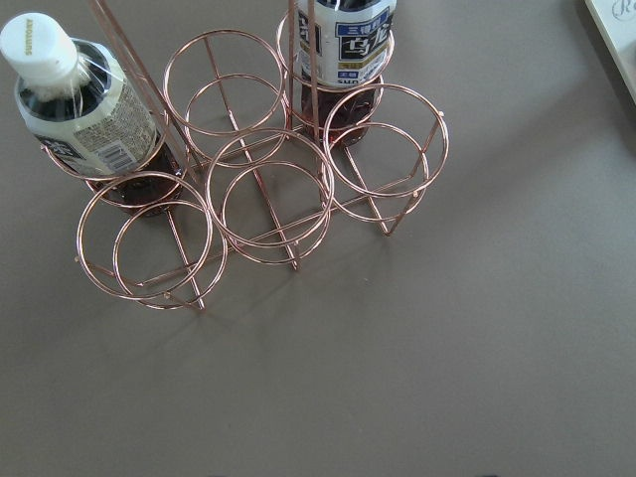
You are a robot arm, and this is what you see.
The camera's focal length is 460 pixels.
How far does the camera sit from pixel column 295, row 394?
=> Approximately 387 millimeters
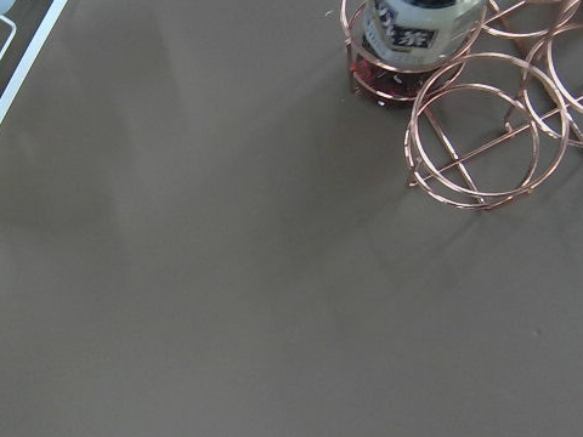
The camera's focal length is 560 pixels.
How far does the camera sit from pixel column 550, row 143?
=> Approximately 438 millimeters
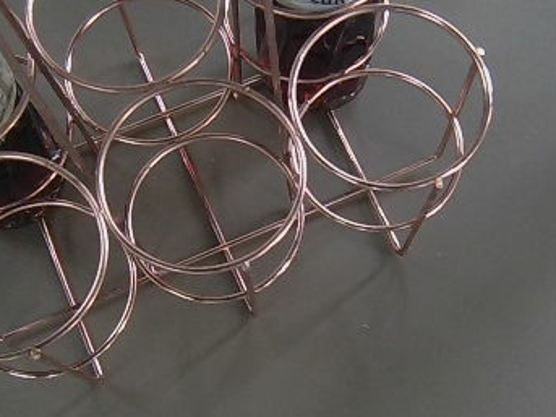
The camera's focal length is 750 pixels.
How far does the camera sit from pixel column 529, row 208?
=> Approximately 429 millimeters
